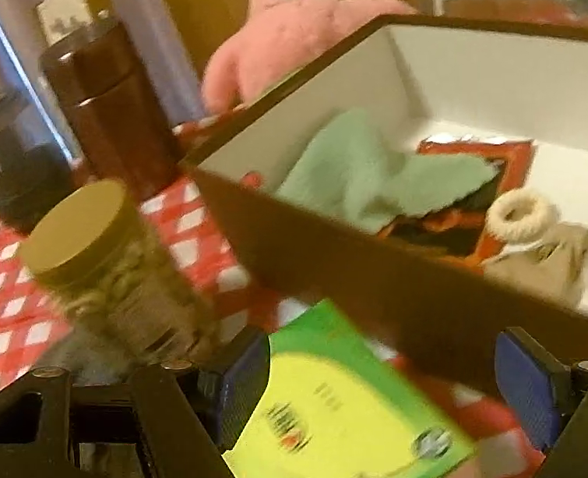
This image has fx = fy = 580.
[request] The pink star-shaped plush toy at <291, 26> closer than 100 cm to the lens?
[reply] yep
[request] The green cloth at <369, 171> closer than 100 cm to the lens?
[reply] yep
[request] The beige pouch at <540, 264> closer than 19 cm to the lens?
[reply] nope
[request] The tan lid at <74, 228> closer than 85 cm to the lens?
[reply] yep
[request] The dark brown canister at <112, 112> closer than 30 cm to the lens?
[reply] nope
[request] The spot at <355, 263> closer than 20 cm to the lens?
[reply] nope
